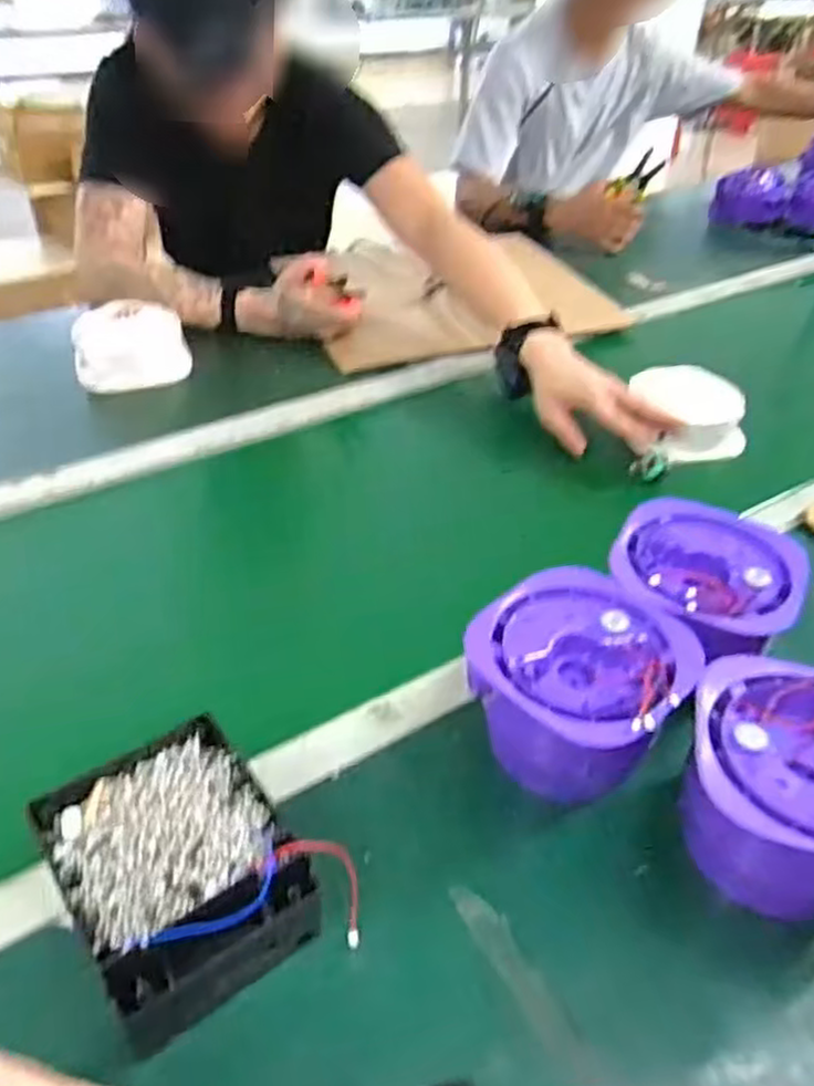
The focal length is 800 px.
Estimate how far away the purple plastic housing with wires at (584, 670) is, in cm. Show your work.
Edge pixels: (647, 603), (512, 781)
Actual size ≈ 15.7 cm
Size in the image = √((647 − 512)² + (781 − 603)²) = 223 px
Distance = focal length × actual size ÷ size in the image = 800 × 15.7 ÷ 223 = 56.3 cm
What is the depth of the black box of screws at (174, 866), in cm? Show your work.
Edge pixels: (117, 759), (237, 994)
Actual size ≈ 15.7 cm
Size in the image = √((237 − 117)² + (994 − 759)²) = 264 px
Distance = focal length × actual size ÷ size in the image = 800 × 15.7 ÷ 264 = 47.6 cm
